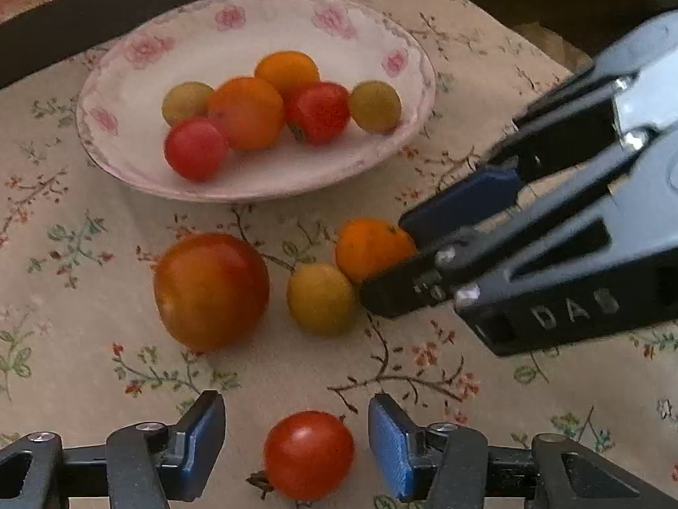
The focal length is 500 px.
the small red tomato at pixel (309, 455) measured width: 1.1 inches
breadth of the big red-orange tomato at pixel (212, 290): 1.7 inches
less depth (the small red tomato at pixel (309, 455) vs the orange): the small red tomato
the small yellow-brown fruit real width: 1.0 inches
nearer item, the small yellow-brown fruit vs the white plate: the small yellow-brown fruit
